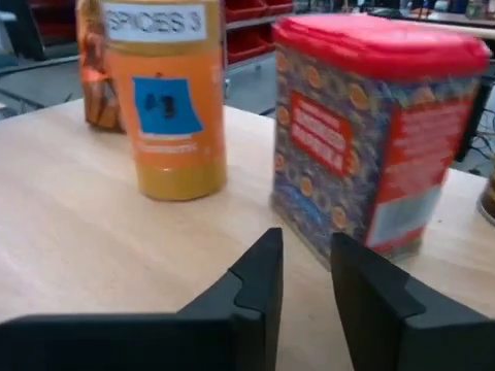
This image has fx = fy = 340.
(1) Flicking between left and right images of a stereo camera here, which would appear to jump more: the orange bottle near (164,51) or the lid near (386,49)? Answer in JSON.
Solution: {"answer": "the lid"}
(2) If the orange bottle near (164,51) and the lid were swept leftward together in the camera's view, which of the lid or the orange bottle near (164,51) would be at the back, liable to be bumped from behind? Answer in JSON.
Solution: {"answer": "the lid"}
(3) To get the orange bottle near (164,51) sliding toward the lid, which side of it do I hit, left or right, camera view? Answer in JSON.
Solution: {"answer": "left"}
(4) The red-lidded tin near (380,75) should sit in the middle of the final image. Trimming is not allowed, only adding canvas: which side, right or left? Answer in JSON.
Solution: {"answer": "right"}
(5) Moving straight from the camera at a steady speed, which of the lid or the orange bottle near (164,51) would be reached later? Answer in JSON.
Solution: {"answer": "the orange bottle"}
